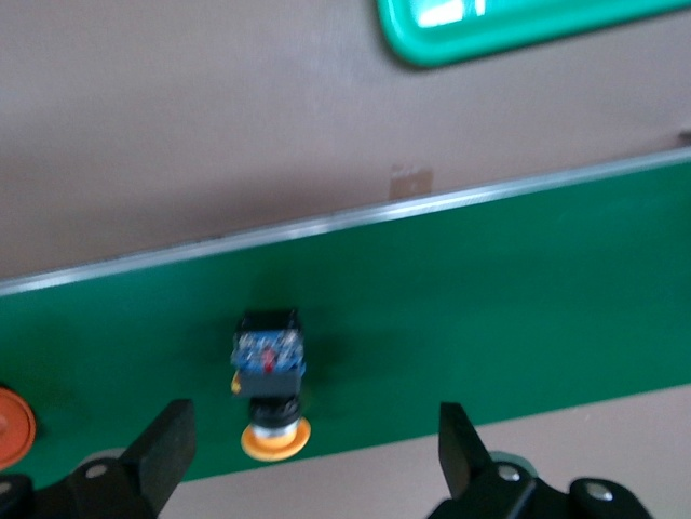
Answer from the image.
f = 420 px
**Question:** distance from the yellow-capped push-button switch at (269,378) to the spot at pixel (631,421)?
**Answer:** 32.9 centimeters.

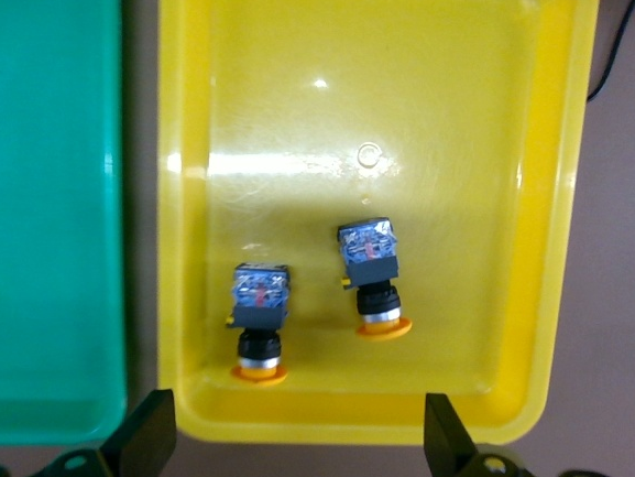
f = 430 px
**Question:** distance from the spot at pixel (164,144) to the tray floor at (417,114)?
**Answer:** 16.7 centimeters.

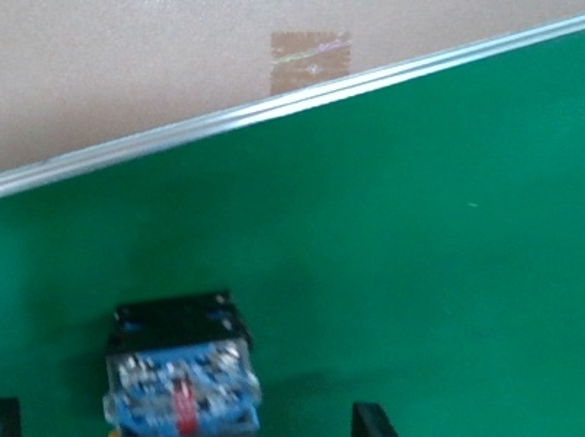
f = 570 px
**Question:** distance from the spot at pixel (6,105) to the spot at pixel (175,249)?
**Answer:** 9.7 centimeters.

